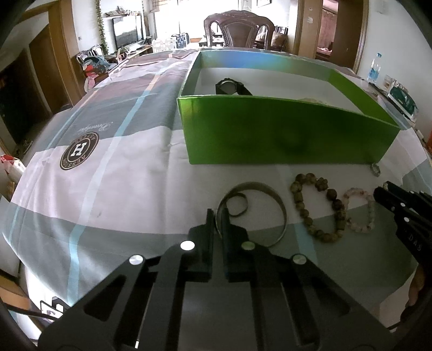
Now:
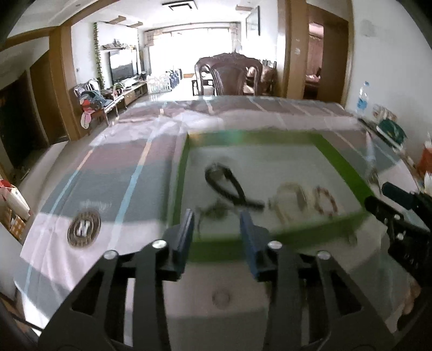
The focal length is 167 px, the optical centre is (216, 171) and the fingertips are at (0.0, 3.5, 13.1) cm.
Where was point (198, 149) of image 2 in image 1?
[209, 68]
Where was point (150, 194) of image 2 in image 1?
[156, 108]
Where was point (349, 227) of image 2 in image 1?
[371, 157]
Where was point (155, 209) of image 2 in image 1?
[161, 118]
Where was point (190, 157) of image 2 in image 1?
[201, 74]
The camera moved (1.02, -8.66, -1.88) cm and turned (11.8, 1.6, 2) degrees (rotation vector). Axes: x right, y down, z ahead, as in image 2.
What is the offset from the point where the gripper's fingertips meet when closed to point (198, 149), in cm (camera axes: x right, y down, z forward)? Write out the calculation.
In image 1: (209, 68)
Lens distortion: too large to triangulate
Depth by eye ≈ 31.1 cm
Right of the camera = (x - centre x) * depth / focal length = (198 - 216) * 31.1 / 167 = -3.4 cm
Down from the camera = (y - centre y) * depth / focal length = (149 - 171) * 31.1 / 167 = -4.1 cm
From the fingertips = (right, down, depth) - fingertips = (-3.4, -4.1, 31.1) - (0.0, 3.5, 13.1) = (-3.4, -7.6, 18.0) cm
Would the fingertips close on that exact spot? no
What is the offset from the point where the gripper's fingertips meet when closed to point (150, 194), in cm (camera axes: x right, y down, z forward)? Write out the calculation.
In image 1: (156, 108)
Lens distortion: too large to triangulate
Depth by eye ≈ 27.3 cm
Right of the camera ≈ -11.6 cm
Down from the camera ≈ 4.1 cm
From the fingertips = (right, down, depth) - fingertips = (-11.6, 4.1, 27.3) - (0.0, 3.5, 13.1) = (-11.6, 0.6, 14.2) cm
Would the fingertips close on that exact spot? no
